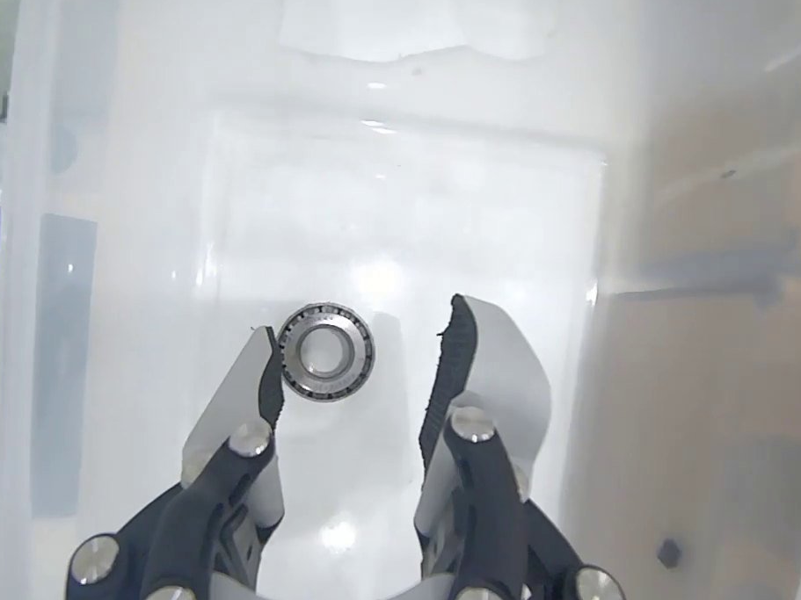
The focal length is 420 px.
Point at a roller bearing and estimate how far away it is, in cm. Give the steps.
Location: (328, 359)
Edges: (320, 303), (335, 401)
Size in pixels = √((335 - 320)² + (401 - 303)²) = 99 px
Physical size ≈ 3.8 cm
Depth = focal length · physical size / size in pixels = 420 · 3.8 / 99 = 16.1 cm
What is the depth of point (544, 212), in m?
0.17
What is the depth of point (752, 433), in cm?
10.9
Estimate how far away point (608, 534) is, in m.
0.16
